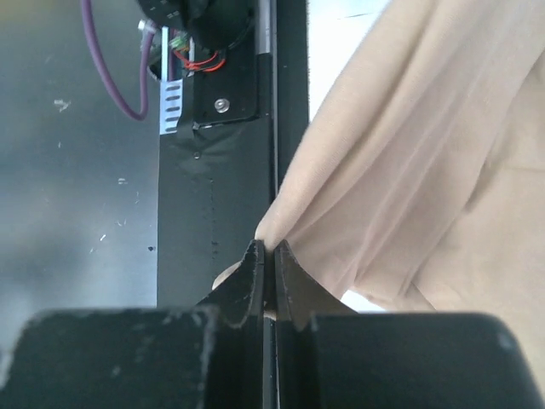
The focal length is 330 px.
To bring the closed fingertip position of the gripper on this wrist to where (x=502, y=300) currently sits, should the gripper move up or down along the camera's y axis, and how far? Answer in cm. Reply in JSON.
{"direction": "down", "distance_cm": 4.9}

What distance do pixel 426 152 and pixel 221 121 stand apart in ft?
0.62

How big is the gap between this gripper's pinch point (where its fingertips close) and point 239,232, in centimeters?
17.4

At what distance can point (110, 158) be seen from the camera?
37.9 cm

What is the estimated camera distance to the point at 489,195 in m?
0.25

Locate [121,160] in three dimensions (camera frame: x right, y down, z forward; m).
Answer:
(-0.172, -0.055, 0.373)

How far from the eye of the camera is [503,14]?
228 mm

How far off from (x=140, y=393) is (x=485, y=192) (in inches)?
11.07

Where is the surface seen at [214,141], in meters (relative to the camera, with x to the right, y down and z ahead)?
(-0.060, -0.067, 0.333)

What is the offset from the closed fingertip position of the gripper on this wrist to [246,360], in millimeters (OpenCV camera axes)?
(-3, 6, -97)

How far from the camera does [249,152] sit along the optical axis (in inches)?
12.63

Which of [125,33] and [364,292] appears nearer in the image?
[364,292]

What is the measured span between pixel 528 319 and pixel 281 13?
333 mm

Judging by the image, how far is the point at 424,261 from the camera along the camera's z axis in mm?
260

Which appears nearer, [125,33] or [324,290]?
[324,290]

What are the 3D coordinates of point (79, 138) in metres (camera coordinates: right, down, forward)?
(-0.234, -0.085, 0.398)

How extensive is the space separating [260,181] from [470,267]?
189 mm

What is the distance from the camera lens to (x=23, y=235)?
1.381 feet

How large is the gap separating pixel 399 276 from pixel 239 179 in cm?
16.7

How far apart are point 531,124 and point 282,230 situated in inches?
8.94

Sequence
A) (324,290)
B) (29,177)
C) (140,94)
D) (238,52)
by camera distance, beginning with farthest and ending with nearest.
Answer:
(29,177)
(140,94)
(238,52)
(324,290)

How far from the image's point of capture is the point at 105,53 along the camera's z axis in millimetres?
394

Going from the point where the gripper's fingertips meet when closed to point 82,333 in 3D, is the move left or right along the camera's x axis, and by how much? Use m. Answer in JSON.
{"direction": "left", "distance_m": 0.018}

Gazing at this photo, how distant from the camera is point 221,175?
0.33 m

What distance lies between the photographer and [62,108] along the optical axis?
1.351 feet

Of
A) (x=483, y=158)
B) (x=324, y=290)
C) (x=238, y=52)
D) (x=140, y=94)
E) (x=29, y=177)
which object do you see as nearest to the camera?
(x=324, y=290)

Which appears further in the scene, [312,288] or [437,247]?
[437,247]
